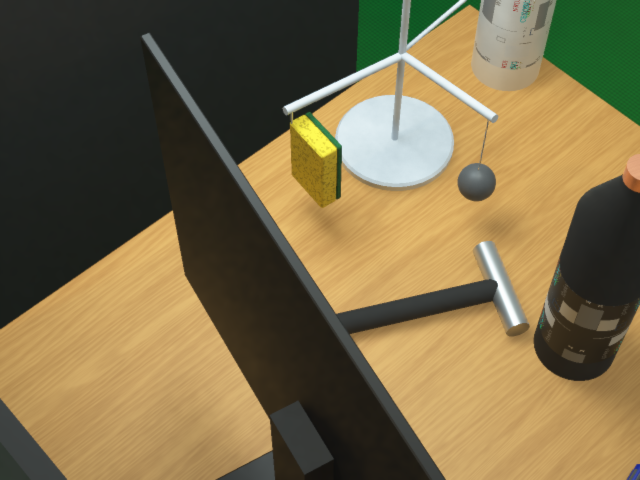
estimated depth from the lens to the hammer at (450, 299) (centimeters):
119.4
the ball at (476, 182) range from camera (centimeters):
120.0
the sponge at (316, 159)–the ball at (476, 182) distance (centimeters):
18.0
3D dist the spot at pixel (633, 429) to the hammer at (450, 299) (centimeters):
23.2
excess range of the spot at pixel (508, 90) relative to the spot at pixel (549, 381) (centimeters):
22.9
